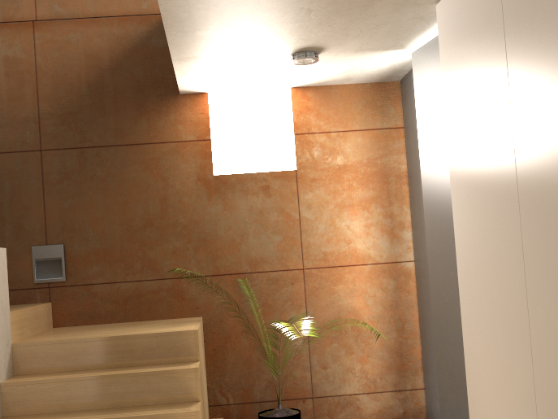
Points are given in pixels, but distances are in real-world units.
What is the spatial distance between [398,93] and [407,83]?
0.19 meters

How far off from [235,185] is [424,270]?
57.1 inches

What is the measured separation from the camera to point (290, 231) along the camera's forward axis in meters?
5.17

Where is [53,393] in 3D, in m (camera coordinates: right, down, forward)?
(-1.20, 0.97, 3.75)

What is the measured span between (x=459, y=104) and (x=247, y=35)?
4.07 feet

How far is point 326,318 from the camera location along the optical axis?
203 inches

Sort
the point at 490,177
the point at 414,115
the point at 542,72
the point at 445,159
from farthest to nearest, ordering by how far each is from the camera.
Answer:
the point at 414,115
the point at 445,159
the point at 490,177
the point at 542,72

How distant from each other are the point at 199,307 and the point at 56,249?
1.08 meters

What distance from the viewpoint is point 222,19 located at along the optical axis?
12.1 ft

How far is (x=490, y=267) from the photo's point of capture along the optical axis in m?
3.17

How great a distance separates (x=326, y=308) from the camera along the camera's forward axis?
5.15 metres

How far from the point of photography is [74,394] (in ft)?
12.3

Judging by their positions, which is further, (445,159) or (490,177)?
(445,159)

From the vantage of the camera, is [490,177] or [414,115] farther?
[414,115]

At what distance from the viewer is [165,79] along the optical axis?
519 cm

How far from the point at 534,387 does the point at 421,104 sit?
208 cm

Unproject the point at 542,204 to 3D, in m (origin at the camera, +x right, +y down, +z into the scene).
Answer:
(0.95, -0.02, 2.64)

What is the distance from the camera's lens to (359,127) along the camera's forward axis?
5271 mm

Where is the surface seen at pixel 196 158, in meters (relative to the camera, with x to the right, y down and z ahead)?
(-0.59, -0.37, 5.16)

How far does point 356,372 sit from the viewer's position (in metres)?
5.13

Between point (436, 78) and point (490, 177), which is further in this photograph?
point (436, 78)

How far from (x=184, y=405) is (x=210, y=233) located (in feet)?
5.40

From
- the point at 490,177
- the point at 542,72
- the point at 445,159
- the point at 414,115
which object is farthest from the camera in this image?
the point at 414,115
